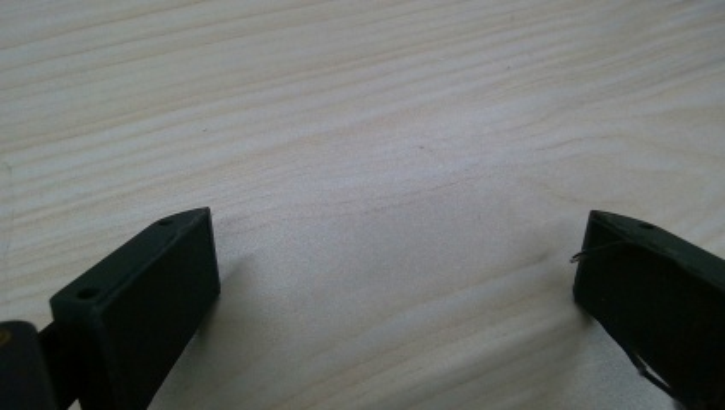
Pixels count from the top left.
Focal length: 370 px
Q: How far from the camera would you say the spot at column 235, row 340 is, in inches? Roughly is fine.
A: 4 in
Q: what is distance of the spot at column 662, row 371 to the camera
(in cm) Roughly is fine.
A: 6 cm
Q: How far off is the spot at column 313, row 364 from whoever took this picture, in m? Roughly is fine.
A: 0.09 m
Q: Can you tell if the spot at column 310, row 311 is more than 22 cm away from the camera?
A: No
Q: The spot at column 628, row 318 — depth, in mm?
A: 69 mm
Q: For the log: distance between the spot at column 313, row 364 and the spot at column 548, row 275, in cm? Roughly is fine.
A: 7 cm
